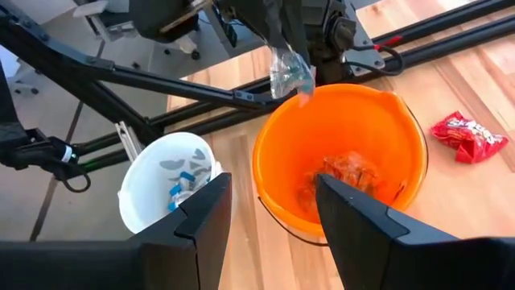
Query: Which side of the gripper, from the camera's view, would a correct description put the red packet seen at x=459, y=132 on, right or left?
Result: right
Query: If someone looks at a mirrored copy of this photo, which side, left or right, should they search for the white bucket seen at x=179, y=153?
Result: right
